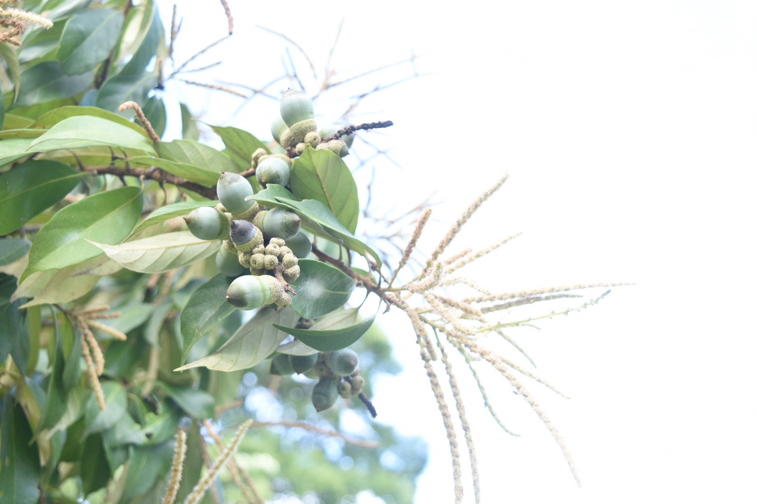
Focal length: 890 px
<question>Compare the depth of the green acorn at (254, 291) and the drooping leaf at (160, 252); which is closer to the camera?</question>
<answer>green acorn</answer>
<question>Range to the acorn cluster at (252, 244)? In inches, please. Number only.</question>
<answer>15.1</answer>
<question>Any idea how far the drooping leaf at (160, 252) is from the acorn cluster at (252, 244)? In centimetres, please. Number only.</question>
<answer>7.6</answer>
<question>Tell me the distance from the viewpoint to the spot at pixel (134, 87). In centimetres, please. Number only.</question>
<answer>56.8</answer>
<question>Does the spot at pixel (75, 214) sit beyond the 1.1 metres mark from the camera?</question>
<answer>No</answer>
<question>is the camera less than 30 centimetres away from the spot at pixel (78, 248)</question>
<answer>No</answer>
